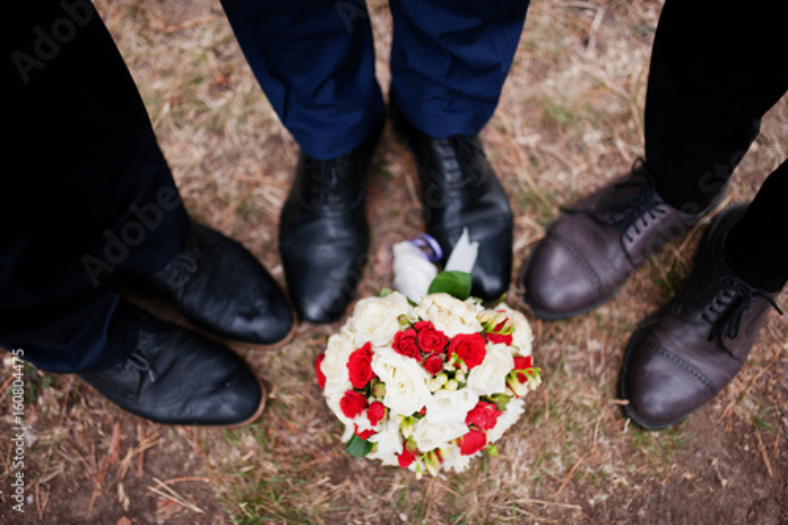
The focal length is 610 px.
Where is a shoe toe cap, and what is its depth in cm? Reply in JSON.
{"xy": [659, 385], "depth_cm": 68.7}
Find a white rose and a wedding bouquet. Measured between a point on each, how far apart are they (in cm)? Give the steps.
White rose: pixel (401, 380), depth ≈ 50.0 cm
Wedding bouquet: pixel (427, 376), depth ≈ 51.4 cm
Difference in the image plane ≈ 2.3 cm
Depth difference = 51.4 - 50.0 = 1.4 cm
Straight-line distance = sqrt(difference in the image plane^2 + depth difference^2) = sqrt(2.3^2 + 1.4^2) = 2.7 cm
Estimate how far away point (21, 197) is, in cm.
51.2
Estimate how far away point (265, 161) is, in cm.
88.9
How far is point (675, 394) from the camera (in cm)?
68.2
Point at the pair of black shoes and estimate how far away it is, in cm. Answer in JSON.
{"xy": [345, 226], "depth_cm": 76.2}
